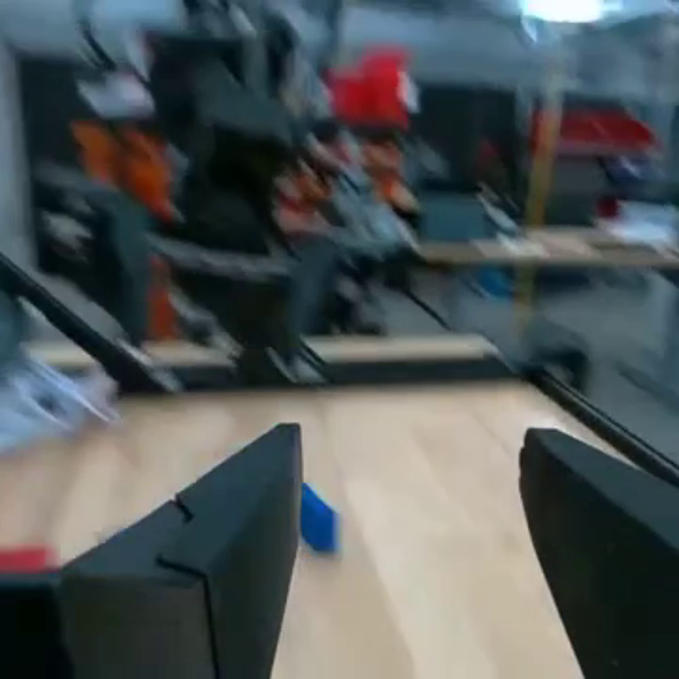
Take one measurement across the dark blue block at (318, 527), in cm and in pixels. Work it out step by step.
Real size ≈ 4.0 cm
Edges: (318, 496), (318, 551)
Apparent size = 551 − 496 = 55 px
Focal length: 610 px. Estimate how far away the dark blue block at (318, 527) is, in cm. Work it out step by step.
Distance = focal length × real size ÷ apparent size = 610 × 4.0 ÷ 55 = 44.4 cm
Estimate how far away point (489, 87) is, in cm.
410.0
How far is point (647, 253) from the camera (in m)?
2.52
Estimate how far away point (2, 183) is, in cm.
428.3
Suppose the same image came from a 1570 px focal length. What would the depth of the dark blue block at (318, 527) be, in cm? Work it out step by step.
Distance = focal length × real size ÷ apparent size = 1570 × 4.0 ÷ 55 = 114.2 cm
